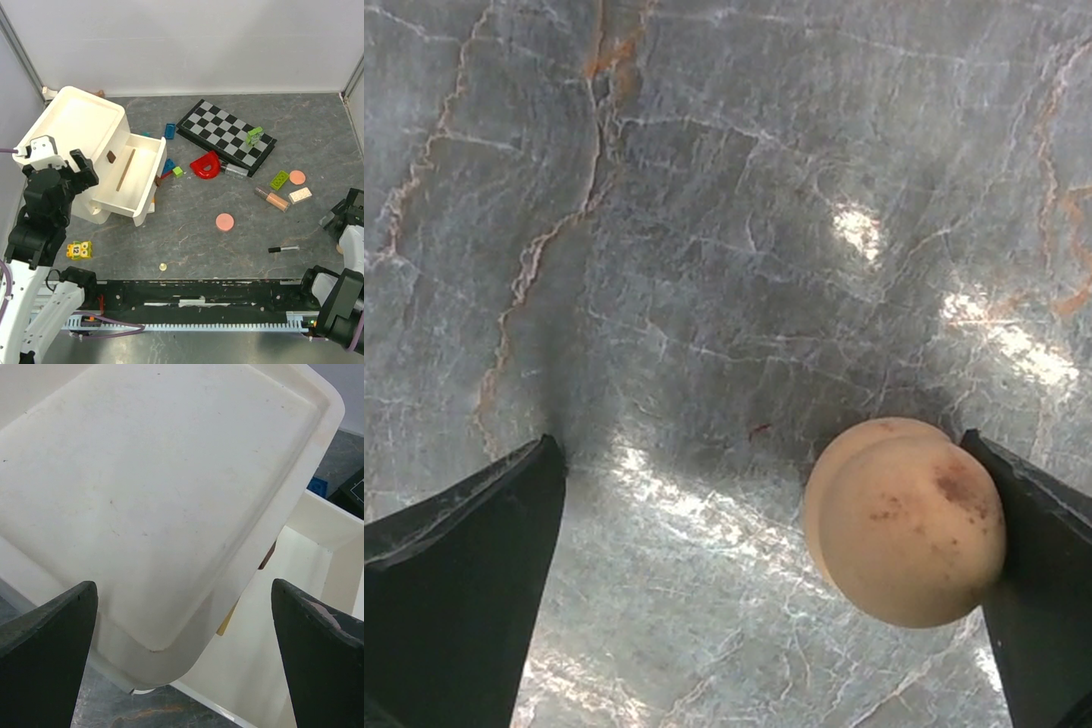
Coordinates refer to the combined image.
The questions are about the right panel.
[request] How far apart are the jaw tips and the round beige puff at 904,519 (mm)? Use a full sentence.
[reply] Distance from the claw tips to the round beige puff at 904,519 is estimated at 41 mm.
